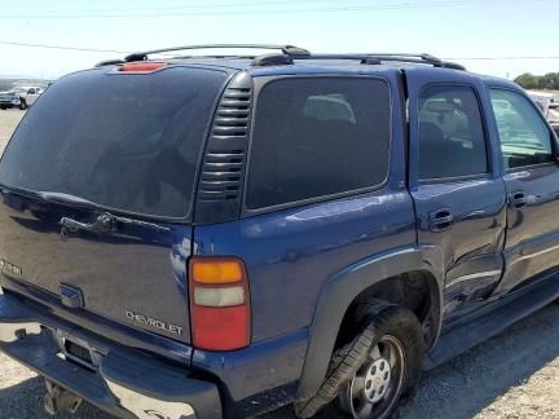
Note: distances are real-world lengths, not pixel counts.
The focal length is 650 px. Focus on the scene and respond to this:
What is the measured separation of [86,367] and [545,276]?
353 cm

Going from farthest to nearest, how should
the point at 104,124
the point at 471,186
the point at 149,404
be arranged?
1. the point at 471,186
2. the point at 104,124
3. the point at 149,404

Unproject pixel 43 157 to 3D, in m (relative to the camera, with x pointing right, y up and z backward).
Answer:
(-1.17, 0.26, -3.29)

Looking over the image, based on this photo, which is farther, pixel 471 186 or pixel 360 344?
pixel 471 186

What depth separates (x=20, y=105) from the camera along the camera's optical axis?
43703 mm

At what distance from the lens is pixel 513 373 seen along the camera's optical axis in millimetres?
4215

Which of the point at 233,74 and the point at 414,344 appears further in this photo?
the point at 414,344

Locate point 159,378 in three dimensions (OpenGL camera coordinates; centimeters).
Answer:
(-48, -68, -261)

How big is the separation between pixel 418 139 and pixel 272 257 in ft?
4.32

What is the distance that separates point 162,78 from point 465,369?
2.73 metres

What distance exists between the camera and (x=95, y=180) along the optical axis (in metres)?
2.93

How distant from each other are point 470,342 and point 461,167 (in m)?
1.10

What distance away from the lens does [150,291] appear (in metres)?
2.68

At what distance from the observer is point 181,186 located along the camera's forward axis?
2.61 m

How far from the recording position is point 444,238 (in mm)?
3545

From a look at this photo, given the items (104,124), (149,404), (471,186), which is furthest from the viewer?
(471,186)

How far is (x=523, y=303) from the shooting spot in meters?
4.68

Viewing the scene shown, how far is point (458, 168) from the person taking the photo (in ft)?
12.5

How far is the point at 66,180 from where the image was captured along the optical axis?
3.07 meters

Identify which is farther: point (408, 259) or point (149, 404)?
point (408, 259)

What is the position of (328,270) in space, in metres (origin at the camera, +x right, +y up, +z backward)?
(0.22, -0.27, -2.87)

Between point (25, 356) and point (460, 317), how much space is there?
2.52 metres

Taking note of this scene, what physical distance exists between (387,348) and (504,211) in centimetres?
126
